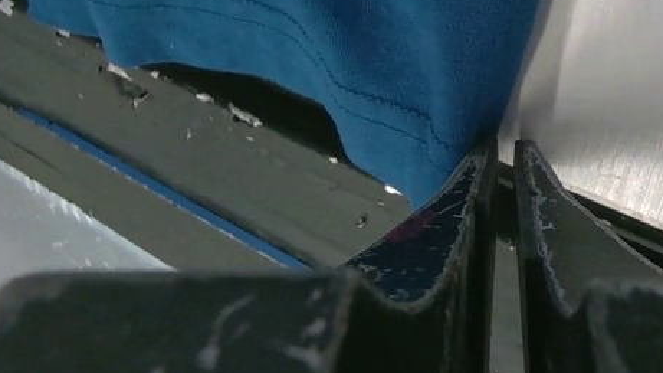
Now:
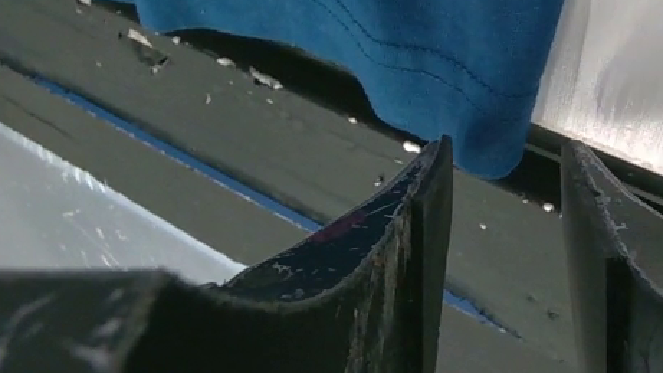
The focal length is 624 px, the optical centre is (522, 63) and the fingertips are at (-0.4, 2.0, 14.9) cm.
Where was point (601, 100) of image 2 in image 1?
[585, 146]
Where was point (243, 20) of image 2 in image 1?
[214, 54]
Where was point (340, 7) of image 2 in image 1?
[308, 43]
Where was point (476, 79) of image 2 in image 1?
[434, 134]
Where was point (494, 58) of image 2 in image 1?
[451, 112]
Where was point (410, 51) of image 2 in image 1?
[368, 100]
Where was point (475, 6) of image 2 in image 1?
[435, 54]
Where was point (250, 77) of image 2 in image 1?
[230, 113]
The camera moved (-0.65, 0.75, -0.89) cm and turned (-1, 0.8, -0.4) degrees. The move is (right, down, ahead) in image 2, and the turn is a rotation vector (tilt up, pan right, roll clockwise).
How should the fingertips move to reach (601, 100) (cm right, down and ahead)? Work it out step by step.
Same point in image 1: (585, 146)
Lens distortion: small
Corrected for the turn = (585, 146) rotated by (1, -0.8, 0.4) degrees = (576, 135)
Disparity in y = 135 - 100 = 35 px
Pixels from centre = 135 - 63 = 72 px
Depth = (focal length × move down - pixels from centre × move ahead) / disparity = (624 × 0.75 - 72 × (-0.89)) / 35 = (468 - (-64.08)) / 35 = 532.08 / 35 = 15.2 cm
Right of the camera = (x - centre x) × depth / focal length = (601 - 522) × 15.2 / 624 = 1.9 cm
Down from the camera = (y - centre y) × depth / focal length = (100 - 63) × 15.2 / 624 = 0.9 cm
From the fingertips = (right, down, depth) - fingertips = (1.9, 0.9, 15.2) - (-0.4, 2.0, 14.9) = (2.3, -1.1, 0.3) cm
Between the fingers? maybe
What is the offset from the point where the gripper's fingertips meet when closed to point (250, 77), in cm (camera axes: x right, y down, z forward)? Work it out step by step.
Same point in image 1: (230, 113)
Lens distortion: small
Corrected for the turn = (230, 113) rotated by (1, -0.8, 0.4) degrees = (219, 100)
Disparity in x = 219 - 250 = -31 px
Pixels from centre = 219 - 522 = -303 px
Depth = (focal length × move right - pixels from centre × move ahead) / disparity = (624 × (-0.65) - (-303) × (-0.89)) / (-31) = (-405.6 - 269.67) / (-31) = -675.27 / (-31) = 21.8 cm
Right of the camera = (x - centre x) × depth / focal length = (250 - 522) × 21.8 / 624 = -9.5 cm
Down from the camera = (y - centre y) × depth / focal length = (77 - 63) × 21.8 / 624 = 0.5 cm
From the fingertips = (right, down, depth) - fingertips = (-9.5, 0.5, 21.8) - (-0.4, 2.0, 14.9) = (-9.1, -1.5, 6.9) cm
Between the fingers? no
